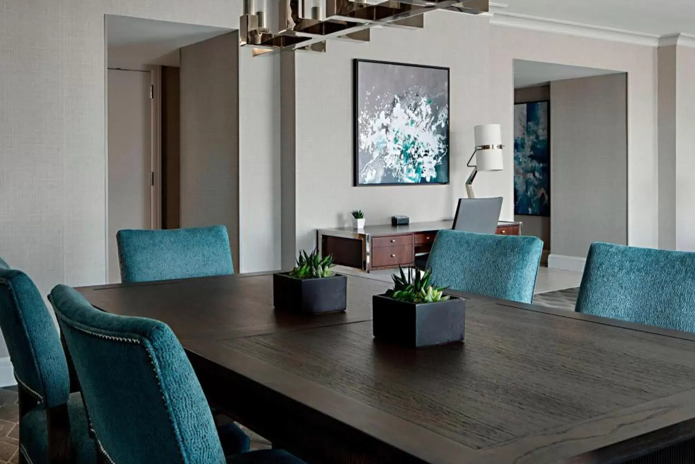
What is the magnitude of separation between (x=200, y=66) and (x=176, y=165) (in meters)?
1.27

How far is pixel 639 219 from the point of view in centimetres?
751

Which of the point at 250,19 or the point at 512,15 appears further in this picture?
the point at 512,15

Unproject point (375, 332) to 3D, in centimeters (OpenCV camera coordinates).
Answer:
(7, 25, 186)

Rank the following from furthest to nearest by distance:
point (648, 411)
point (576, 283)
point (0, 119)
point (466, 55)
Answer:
1. point (576, 283)
2. point (466, 55)
3. point (0, 119)
4. point (648, 411)

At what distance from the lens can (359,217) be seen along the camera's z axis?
5005 millimetres

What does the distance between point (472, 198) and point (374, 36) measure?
4.44ft

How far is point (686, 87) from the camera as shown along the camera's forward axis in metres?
7.45

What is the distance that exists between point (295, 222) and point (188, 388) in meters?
3.78

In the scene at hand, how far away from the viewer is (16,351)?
76.6 inches

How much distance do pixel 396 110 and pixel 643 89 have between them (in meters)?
3.40

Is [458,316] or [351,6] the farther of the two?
[351,6]

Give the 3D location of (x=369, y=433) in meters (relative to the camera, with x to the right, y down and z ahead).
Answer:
(0.03, 0.31, 1.15)

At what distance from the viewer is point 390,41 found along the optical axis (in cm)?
531

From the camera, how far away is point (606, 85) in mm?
7562

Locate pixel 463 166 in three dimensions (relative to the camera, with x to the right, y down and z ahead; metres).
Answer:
(0.92, -0.52, 5.80)

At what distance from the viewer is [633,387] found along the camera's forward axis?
1.39 metres

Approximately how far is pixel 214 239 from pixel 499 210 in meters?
2.55

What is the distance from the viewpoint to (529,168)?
893 cm

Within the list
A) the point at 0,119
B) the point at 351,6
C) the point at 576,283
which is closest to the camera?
the point at 351,6

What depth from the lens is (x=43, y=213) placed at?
407 centimetres

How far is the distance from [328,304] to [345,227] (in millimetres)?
2948

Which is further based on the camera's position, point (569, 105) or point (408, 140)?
point (569, 105)
